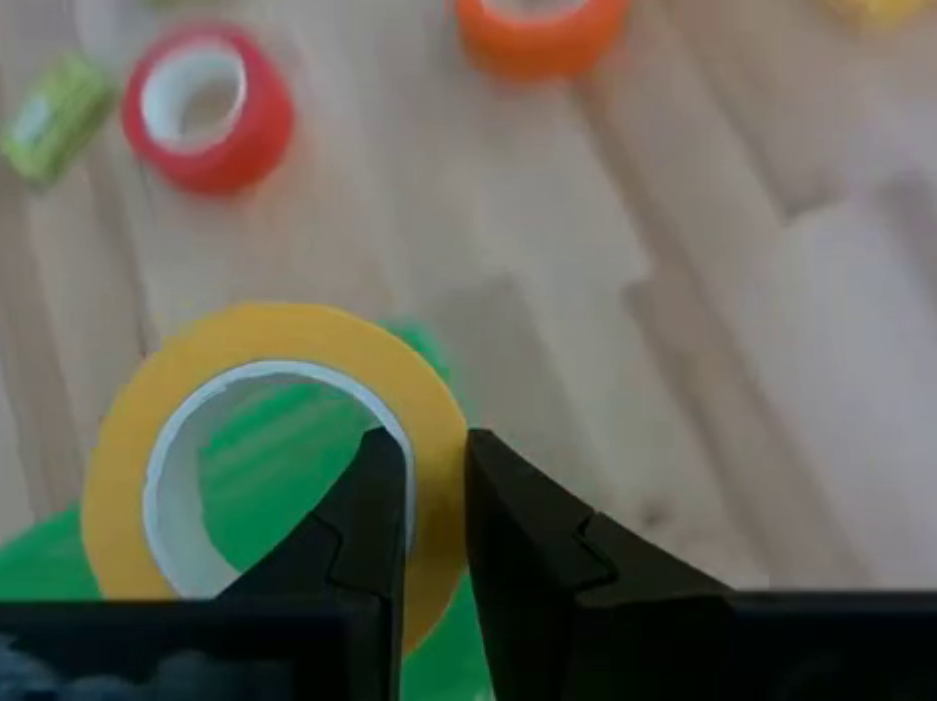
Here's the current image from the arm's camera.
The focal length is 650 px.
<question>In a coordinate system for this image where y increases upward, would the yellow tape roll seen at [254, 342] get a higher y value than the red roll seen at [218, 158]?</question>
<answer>no</answer>
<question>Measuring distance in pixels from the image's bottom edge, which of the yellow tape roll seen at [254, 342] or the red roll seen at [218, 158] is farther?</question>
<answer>the red roll</answer>
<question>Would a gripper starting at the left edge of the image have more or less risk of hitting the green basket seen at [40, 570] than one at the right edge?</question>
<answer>more</answer>
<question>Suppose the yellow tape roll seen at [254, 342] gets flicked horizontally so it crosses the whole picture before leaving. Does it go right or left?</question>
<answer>right</answer>
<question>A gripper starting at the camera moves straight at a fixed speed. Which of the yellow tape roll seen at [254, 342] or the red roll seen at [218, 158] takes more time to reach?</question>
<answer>the red roll</answer>
